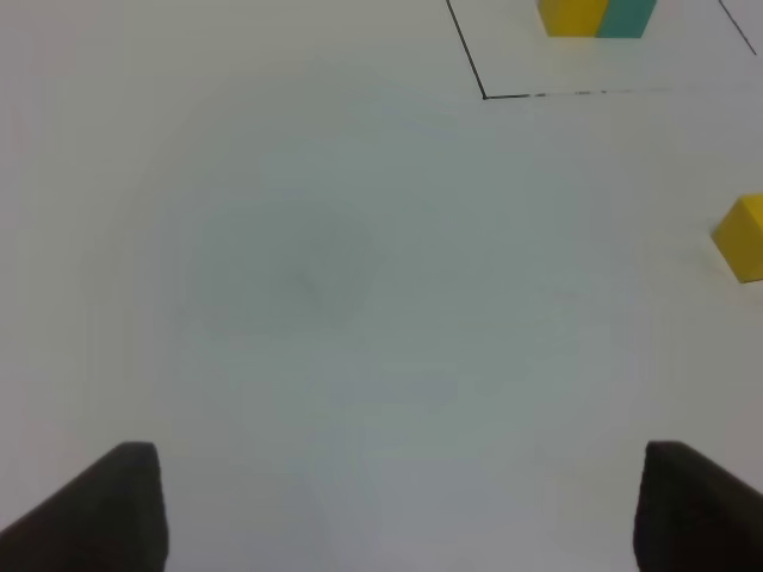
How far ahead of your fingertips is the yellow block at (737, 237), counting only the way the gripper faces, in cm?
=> 31.0 centimeters.
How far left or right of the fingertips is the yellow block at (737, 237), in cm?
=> 20.7 centimeters to the right.
